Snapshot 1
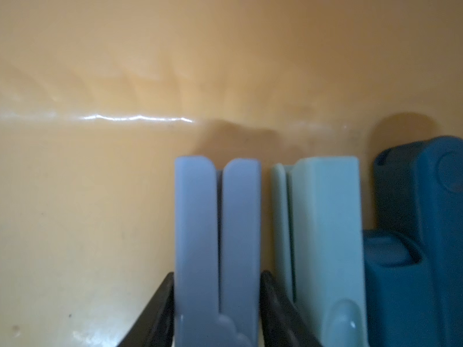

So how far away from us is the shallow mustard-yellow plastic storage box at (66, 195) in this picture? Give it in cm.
9.2 centimeters
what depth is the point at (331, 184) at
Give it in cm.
7.1 centimeters
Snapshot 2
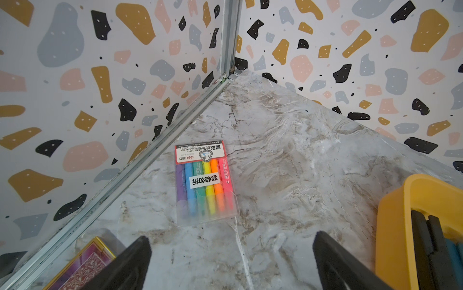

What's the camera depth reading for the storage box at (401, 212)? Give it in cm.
22.3 centimeters
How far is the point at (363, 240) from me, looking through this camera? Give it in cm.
26.2 centimeters
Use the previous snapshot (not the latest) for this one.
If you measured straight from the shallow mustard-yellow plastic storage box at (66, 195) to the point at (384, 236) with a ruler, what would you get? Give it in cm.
15.2 centimeters
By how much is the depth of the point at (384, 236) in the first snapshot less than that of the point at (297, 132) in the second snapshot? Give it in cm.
27.5 centimeters
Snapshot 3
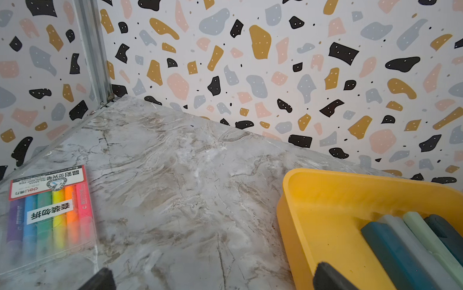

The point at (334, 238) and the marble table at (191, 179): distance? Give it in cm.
24.7 centimeters
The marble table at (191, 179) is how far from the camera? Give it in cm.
34.5 centimeters
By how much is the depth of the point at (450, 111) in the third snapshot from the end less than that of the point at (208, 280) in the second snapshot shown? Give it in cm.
9.5 centimeters
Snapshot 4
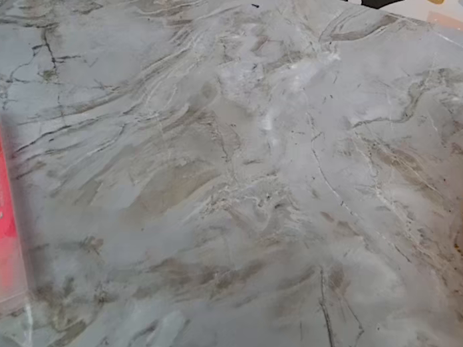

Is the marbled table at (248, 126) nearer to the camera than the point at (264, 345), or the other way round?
the point at (264, 345)
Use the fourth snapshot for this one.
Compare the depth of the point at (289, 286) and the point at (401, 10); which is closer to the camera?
the point at (289, 286)
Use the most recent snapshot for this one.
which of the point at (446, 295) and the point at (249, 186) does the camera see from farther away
the point at (249, 186)
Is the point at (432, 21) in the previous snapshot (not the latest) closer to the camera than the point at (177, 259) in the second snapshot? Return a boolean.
false
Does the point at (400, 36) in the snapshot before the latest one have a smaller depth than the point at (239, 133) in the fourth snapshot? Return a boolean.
false
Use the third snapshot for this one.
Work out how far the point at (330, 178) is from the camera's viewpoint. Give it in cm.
33.0 centimeters
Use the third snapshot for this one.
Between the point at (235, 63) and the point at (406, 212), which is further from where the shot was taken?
the point at (235, 63)
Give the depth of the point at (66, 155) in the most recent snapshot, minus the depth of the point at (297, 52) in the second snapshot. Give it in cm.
-6.2 centimeters
